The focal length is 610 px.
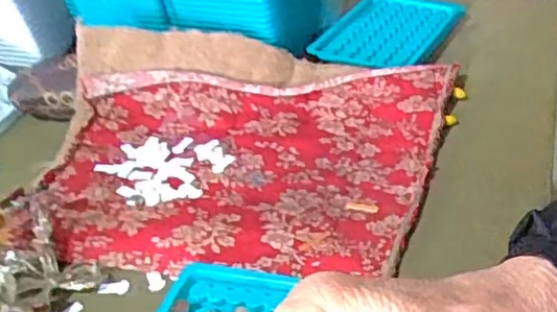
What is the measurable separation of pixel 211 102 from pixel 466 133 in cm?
19.9

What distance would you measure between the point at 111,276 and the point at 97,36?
0.197 m

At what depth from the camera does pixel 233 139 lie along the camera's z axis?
1.552 ft

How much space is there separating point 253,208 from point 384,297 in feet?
0.751

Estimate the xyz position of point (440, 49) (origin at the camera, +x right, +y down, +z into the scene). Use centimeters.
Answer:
(14.3, -9.4, 52.8)

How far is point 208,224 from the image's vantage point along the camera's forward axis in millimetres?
399

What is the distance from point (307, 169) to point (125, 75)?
16.1 centimetres

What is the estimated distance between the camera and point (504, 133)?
461mm

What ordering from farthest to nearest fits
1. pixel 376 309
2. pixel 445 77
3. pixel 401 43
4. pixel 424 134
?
1. pixel 401 43
2. pixel 445 77
3. pixel 424 134
4. pixel 376 309

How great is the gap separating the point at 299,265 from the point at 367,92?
177 mm

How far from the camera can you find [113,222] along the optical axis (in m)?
0.423

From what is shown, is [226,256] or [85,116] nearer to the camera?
[226,256]

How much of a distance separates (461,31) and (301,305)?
0.436 m

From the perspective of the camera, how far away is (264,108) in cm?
49.7

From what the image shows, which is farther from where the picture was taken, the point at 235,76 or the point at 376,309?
the point at 235,76

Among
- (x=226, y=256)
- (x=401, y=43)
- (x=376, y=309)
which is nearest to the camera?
(x=376, y=309)

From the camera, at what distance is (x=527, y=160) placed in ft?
1.490

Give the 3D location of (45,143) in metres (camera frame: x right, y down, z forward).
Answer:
(-0.179, -0.009, 0.531)

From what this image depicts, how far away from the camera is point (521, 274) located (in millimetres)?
204

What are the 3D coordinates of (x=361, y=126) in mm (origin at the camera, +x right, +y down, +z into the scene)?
(63, -22, 461)

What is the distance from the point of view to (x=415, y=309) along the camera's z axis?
181mm

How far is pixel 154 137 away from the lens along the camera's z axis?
482 mm

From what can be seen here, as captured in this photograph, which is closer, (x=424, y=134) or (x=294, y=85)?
(x=424, y=134)
